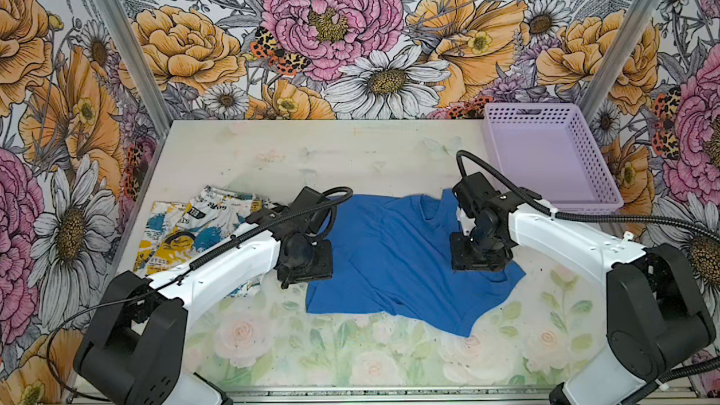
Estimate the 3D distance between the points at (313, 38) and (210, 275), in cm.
71.0
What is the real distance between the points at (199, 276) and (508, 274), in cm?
66.4
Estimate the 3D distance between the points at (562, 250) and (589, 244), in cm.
3.9
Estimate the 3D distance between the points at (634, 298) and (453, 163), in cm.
72.0
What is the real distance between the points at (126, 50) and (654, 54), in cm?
122.5
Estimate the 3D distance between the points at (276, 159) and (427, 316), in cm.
55.4
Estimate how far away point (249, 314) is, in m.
0.893
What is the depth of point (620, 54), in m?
1.070
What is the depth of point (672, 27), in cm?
92.4
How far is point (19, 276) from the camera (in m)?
0.732
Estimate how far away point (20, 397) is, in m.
0.734
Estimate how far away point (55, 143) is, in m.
0.819
